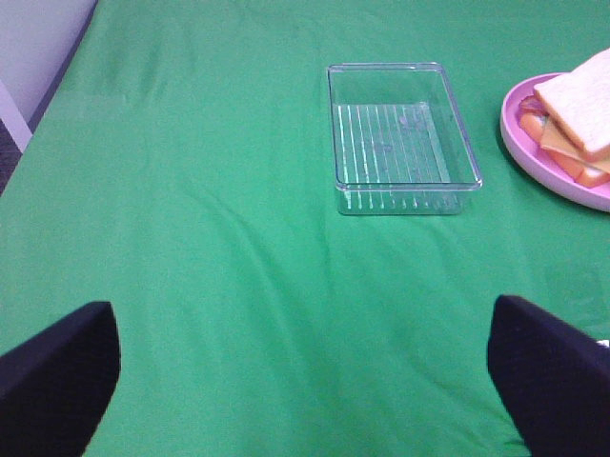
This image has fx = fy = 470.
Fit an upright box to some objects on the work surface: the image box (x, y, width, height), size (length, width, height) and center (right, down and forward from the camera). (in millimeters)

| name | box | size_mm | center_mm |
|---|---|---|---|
| clear plastic container | [328, 63, 154, 151] | [190, 131, 44] | [96, -101, 503] |

